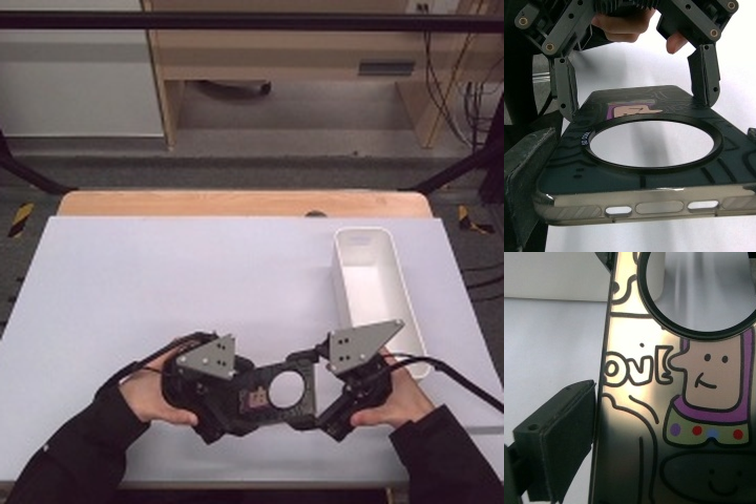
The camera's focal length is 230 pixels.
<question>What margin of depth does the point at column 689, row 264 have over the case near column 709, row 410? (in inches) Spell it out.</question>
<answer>eight inches</answer>
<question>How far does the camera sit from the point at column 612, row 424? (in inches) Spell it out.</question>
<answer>three inches</answer>
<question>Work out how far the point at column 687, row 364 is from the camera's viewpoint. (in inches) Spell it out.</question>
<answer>three inches</answer>
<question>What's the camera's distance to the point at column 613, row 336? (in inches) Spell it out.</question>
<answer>four inches</answer>
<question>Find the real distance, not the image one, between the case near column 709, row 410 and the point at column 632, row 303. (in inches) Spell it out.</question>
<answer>two inches</answer>
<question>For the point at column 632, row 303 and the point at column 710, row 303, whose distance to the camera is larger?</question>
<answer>the point at column 710, row 303</answer>
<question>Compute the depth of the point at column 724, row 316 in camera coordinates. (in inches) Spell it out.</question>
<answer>nine inches</answer>
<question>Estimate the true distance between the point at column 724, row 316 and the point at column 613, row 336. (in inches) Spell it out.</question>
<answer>seven inches</answer>
